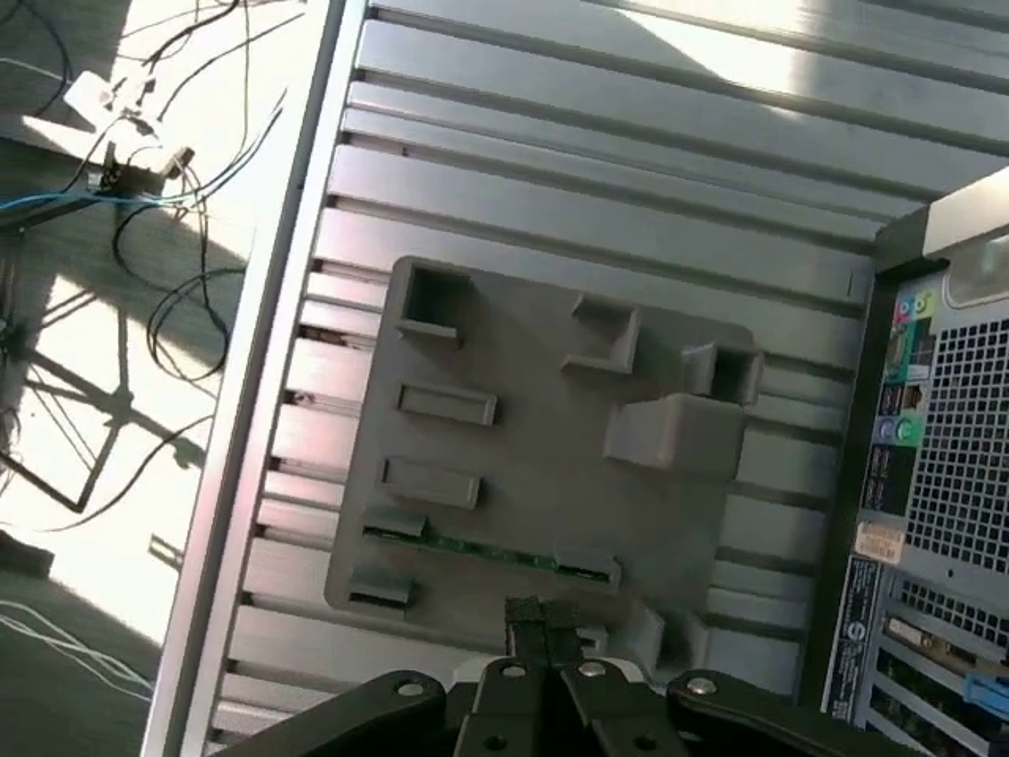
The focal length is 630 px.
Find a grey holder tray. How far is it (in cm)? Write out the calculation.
Location: (547, 445)
Endpoints: (359, 432), (722, 509)
Size in the image = sqrt((722 - 359)^2 + (509 - 432)^2) = 371 px
Physical size ≈ 21.5 cm
Depth = focal length * physical size / size in the image = 630 * 21.5 / 371 = 36.5 cm
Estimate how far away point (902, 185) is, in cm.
37.8
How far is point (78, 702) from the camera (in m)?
1.16
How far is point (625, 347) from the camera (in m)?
0.33
